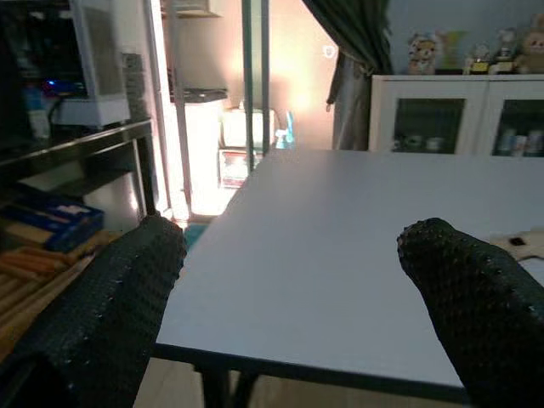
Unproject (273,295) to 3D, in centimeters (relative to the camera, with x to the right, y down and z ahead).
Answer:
(0.4, 9.5, 34.5)

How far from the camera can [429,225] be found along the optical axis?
93 millimetres

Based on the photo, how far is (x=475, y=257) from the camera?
0.074 meters

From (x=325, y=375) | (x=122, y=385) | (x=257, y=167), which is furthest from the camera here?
(x=257, y=167)

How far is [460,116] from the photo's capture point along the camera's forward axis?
1217mm

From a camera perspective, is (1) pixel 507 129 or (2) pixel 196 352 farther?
(1) pixel 507 129

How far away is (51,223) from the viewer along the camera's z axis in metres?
1.006

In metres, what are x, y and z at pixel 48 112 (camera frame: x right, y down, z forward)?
(-0.770, -0.307, 1.202)

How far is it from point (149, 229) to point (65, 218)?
3.678 feet

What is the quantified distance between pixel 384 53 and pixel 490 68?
41.0cm

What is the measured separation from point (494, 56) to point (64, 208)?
5.512 ft

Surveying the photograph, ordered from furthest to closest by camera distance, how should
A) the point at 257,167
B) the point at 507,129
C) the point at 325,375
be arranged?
1. the point at 507,129
2. the point at 257,167
3. the point at 325,375

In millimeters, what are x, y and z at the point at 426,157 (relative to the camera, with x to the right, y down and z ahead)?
(409, -111, 890)

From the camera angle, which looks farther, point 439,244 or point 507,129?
point 507,129

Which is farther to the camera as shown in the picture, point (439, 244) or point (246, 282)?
point (246, 282)

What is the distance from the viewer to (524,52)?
132.8cm

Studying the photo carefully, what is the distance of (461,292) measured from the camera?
76 millimetres

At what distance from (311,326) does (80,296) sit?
26.7cm

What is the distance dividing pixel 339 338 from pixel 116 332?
0.851ft

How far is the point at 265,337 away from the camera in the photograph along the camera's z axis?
11.46 inches

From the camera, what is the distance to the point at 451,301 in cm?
7.9

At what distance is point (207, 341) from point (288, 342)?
68 millimetres

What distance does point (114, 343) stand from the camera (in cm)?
6.2
